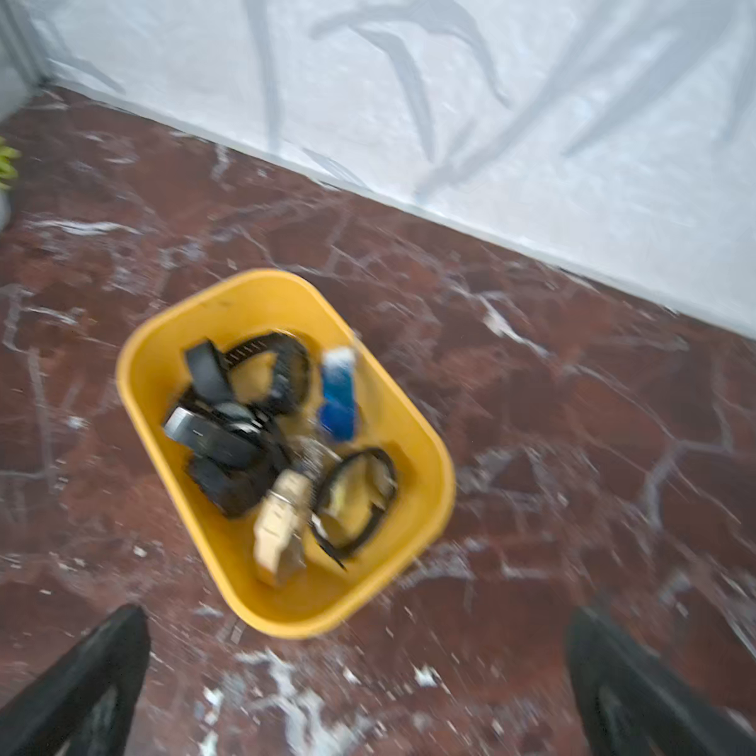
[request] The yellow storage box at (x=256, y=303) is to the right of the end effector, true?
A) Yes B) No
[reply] B)
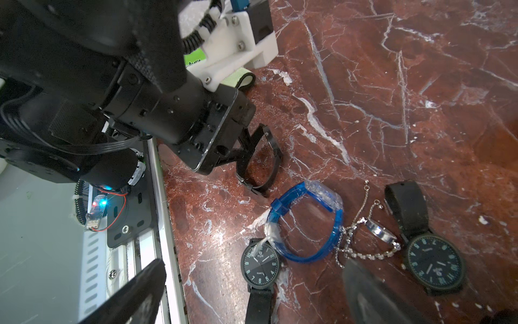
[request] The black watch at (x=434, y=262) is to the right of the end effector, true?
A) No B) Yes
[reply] B)
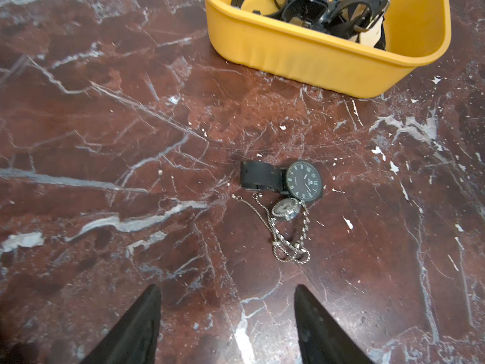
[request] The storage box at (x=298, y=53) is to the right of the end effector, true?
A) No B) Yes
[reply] B)
